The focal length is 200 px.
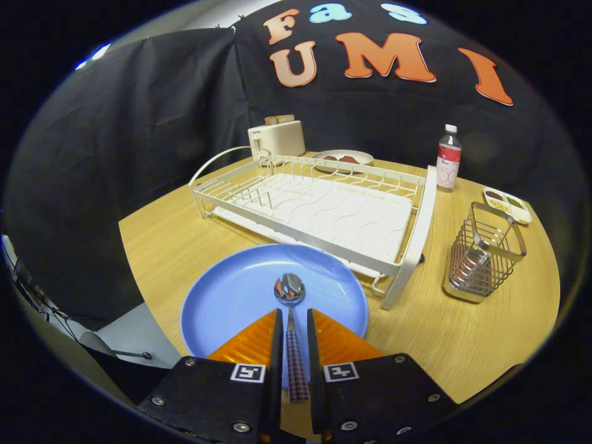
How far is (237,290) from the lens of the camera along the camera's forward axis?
21.4 centimetres

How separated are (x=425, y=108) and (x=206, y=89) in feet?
3.159

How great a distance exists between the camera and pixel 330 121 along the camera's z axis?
28.61 inches

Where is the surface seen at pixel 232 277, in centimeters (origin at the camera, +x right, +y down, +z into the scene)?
(-7.7, 7.7, 22.8)

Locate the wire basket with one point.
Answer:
(484,253)

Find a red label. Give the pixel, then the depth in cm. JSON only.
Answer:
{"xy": [448, 157], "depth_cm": 33.2}

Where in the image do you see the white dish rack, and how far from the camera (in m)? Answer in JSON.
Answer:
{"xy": [318, 209], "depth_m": 0.357}

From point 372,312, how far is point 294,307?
0.082 metres

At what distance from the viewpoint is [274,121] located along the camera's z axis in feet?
1.893

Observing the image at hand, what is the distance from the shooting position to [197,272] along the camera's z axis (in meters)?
0.258

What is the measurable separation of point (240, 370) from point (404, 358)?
72 millimetres

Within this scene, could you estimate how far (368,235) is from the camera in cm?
28.1

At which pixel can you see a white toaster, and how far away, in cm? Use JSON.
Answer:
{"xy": [277, 137], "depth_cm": 55.9}

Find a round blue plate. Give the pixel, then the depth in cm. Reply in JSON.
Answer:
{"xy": [237, 296], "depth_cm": 20.7}

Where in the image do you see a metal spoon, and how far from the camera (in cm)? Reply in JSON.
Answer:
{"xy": [290, 290], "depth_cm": 19.8}

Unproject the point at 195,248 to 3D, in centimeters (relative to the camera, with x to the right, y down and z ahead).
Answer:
(-16.7, 5.0, 30.5)

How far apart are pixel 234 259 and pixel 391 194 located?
1.007 ft

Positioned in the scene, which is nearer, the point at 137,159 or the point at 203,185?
the point at 203,185

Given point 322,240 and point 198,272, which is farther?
point 198,272

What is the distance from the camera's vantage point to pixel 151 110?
1.927 ft

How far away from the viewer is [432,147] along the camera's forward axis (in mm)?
518

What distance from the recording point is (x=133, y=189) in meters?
0.690

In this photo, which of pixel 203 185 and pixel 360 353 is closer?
pixel 360 353
